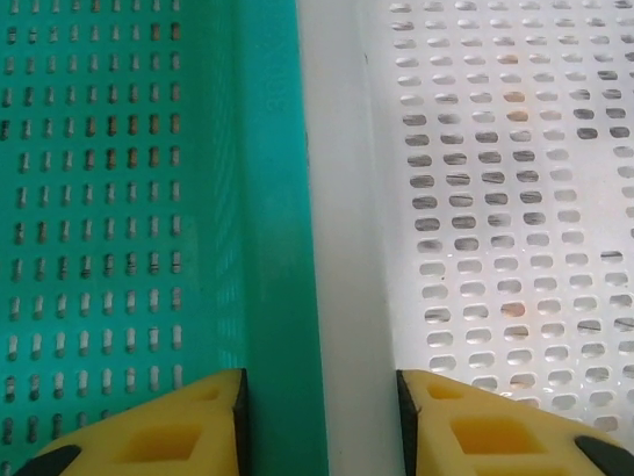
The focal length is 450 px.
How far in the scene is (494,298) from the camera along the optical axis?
187mm

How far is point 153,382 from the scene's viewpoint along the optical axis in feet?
0.574

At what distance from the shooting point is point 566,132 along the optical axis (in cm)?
20.3

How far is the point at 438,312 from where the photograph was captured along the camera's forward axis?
0.609ft

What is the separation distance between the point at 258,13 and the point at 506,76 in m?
0.153

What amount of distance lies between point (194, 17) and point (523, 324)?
0.195 metres

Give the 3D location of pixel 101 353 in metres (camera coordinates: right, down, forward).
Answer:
(-0.083, 0.045, 0.175)

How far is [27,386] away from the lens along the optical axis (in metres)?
0.171

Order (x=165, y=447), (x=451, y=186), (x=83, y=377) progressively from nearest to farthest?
(x=165, y=447) < (x=83, y=377) < (x=451, y=186)

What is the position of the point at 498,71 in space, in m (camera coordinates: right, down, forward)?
(0.084, -0.077, 0.206)

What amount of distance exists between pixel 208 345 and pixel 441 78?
154 mm

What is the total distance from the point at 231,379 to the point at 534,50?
8.13 inches

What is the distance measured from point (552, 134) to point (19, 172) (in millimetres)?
233

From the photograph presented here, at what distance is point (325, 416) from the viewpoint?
0.082 m

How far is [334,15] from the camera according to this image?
0.317 feet

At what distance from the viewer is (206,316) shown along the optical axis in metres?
0.178

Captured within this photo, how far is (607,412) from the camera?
0.181m

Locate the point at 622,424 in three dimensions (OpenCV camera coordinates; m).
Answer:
(0.122, 0.075, 0.181)

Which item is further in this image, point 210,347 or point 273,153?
point 210,347

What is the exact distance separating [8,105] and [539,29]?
24.4 centimetres

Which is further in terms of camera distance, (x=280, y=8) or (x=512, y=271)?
(x=512, y=271)

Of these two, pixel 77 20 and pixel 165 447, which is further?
pixel 77 20

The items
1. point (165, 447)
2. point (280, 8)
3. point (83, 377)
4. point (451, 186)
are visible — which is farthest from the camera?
point (451, 186)
